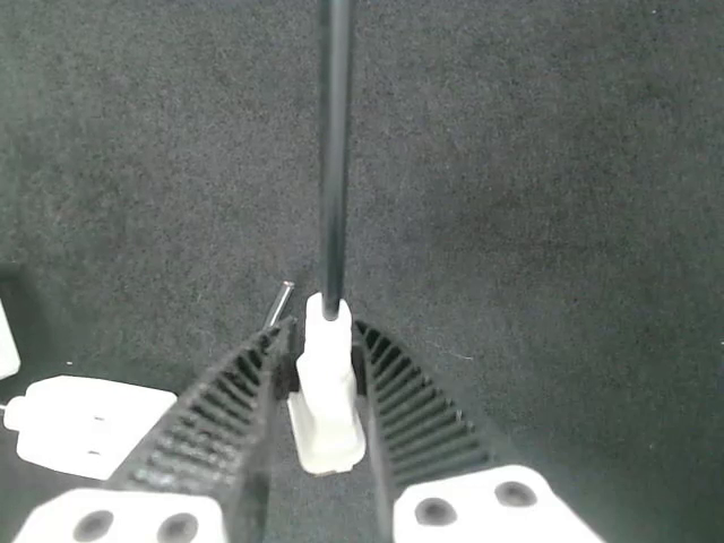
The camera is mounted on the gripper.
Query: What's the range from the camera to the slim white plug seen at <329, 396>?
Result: 0.117 m
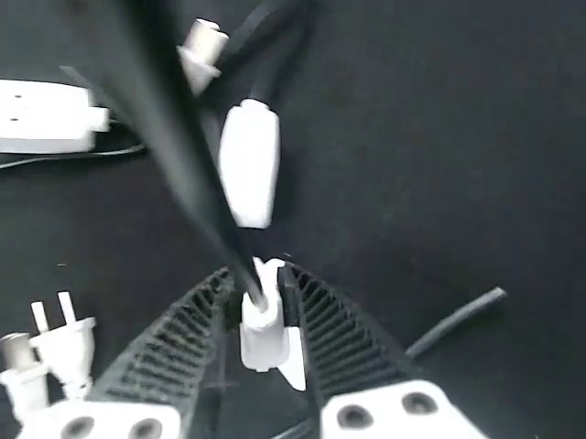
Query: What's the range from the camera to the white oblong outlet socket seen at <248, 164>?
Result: 0.174 m
